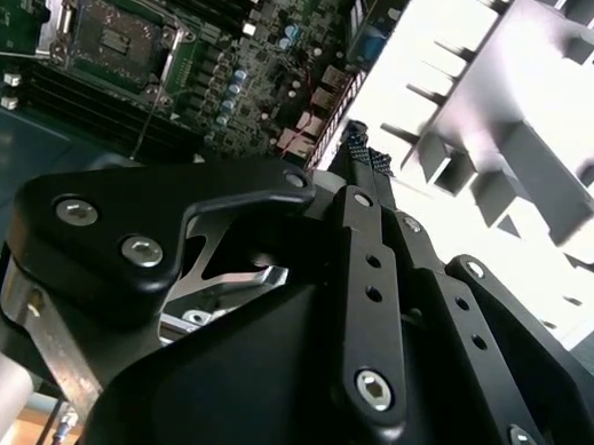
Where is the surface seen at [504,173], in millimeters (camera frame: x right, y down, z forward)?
(178, -42, 378)

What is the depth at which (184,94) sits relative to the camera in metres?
0.35

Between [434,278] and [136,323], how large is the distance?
0.198ft

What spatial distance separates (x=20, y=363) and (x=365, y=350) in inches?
2.63

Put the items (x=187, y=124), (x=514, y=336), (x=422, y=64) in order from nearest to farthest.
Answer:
(x=514, y=336), (x=422, y=64), (x=187, y=124)

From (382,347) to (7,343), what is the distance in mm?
70

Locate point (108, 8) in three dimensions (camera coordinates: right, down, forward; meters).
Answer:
(-0.133, -0.151, 0.318)

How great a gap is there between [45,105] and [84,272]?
35.3cm

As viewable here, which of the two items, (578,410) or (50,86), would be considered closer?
(578,410)

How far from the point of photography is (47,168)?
13.36 inches

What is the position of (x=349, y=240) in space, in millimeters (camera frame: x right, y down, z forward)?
(11, 4, 96)

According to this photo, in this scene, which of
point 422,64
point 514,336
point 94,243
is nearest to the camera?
point 94,243

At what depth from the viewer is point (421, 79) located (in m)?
0.35

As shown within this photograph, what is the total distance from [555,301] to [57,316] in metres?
0.51

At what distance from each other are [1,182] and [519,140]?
379 millimetres

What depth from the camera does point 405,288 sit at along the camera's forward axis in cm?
10.6

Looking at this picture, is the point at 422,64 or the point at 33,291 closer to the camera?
the point at 33,291

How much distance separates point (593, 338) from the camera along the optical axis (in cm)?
164.4

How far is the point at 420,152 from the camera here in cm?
38.0

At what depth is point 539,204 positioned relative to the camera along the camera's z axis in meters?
0.29

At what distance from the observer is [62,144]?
36.8 cm

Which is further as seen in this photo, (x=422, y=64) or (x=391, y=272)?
(x=422, y=64)

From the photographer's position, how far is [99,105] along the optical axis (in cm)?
36.1
